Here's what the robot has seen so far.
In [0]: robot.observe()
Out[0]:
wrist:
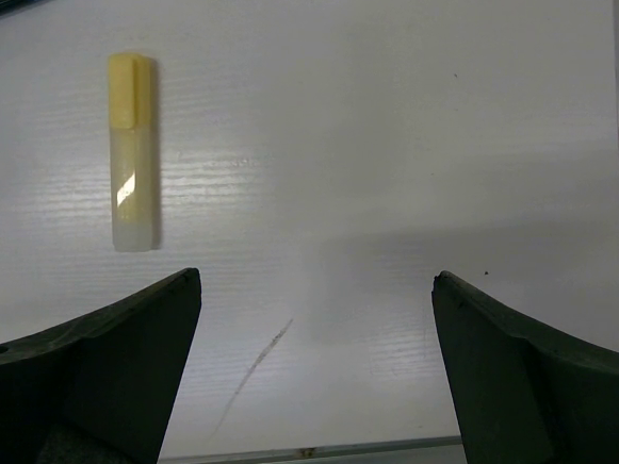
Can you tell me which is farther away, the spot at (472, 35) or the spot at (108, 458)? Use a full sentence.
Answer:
In terms of distance to the camera, between the spot at (472, 35) and the spot at (108, 458) the larger belongs to the spot at (472, 35).
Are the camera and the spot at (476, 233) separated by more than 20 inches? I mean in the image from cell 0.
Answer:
No
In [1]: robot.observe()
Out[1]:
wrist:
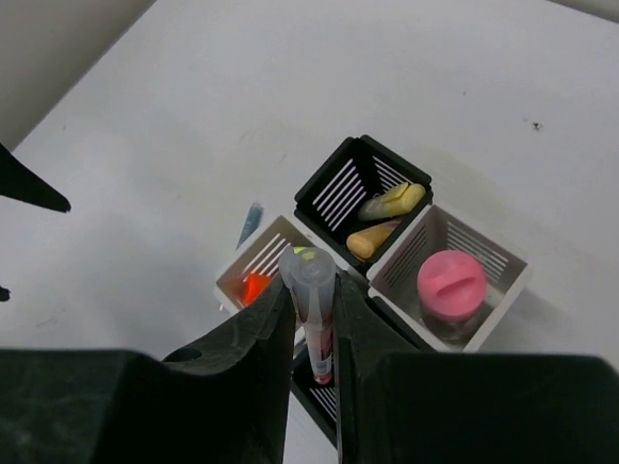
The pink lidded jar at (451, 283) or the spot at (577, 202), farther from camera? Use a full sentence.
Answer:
Out of the pink lidded jar at (451, 283) and the spot at (577, 202), the one further from the camera is the spot at (577, 202).
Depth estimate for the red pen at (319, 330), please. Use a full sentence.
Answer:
By my estimate, the red pen at (319, 330) is 6 inches from the camera.
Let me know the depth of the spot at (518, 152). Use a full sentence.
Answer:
The spot at (518, 152) has a depth from the camera of 15 inches.
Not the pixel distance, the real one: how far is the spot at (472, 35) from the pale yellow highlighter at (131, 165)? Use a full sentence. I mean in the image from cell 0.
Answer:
The direct distance between the spot at (472, 35) and the pale yellow highlighter at (131, 165) works out to 9 inches.
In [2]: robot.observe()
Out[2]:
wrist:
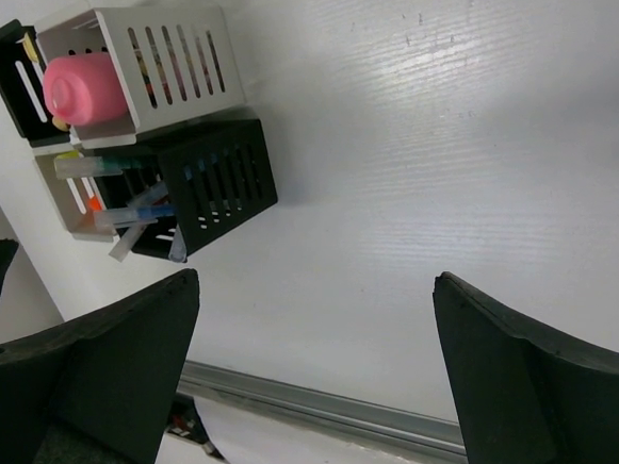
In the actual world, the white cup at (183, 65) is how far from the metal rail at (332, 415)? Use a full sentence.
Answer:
Measured point to point, the white cup at (183, 65) and the metal rail at (332, 415) are 16 inches apart.
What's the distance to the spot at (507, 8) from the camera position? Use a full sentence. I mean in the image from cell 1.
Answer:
The image puts the spot at (507, 8) at a depth of 18 inches.
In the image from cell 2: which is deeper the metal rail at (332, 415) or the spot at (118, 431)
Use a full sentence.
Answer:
Checking the metal rail at (332, 415) against the spot at (118, 431), the farther from the camera turns out to be the metal rail at (332, 415).
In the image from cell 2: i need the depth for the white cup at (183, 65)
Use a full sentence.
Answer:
The z-distance from the camera to the white cup at (183, 65) is 12 inches.
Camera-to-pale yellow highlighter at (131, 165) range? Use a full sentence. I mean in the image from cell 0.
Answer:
The estimated depth of the pale yellow highlighter at (131, 165) from the camera is 10 inches.
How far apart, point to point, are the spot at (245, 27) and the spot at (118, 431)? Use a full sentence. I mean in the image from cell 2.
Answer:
The 3D distance between the spot at (245, 27) and the spot at (118, 431) comes to 12 inches.
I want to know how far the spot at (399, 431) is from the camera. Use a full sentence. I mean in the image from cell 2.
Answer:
From where the picture was taken, the spot at (399, 431) is about 17 inches away.
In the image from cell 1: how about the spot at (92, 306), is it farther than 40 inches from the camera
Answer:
No
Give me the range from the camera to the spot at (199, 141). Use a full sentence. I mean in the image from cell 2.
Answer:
By my estimate, the spot at (199, 141) is 12 inches from the camera.
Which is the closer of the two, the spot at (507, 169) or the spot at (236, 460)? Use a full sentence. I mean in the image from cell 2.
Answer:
Checking the spot at (507, 169) against the spot at (236, 460), the one with less depth is the spot at (507, 169).
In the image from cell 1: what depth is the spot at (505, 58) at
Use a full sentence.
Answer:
The camera sees the spot at (505, 58) at a depth of 17 inches.
